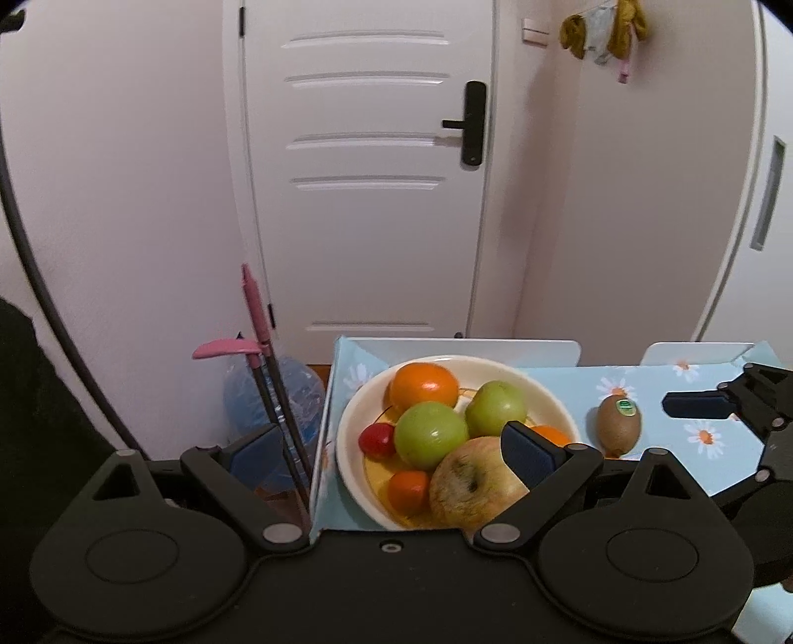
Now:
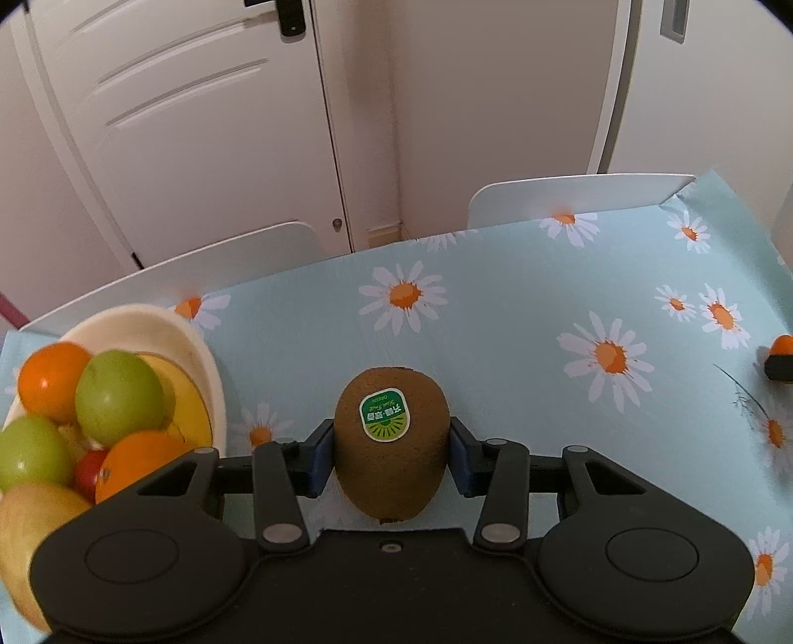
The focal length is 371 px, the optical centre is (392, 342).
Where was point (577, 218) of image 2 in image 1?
[689, 366]
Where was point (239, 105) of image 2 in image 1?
[411, 210]
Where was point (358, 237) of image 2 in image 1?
hidden
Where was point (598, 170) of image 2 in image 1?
[697, 336]
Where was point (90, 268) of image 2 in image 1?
[233, 301]
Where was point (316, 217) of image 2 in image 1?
[443, 326]
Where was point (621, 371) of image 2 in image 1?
[710, 444]
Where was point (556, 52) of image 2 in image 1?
[687, 252]
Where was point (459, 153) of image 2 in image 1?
[592, 303]
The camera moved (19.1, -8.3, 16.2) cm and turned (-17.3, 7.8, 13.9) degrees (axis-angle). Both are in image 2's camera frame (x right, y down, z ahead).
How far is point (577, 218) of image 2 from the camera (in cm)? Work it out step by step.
Match in image 1: (689, 366)
Lens distortion: too large to triangulate
Estimated depth ≈ 25.9 cm
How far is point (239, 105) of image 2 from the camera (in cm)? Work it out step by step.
Match in image 1: (411, 210)
Lens distortion: too large to triangulate
Estimated depth ≈ 79.0 cm
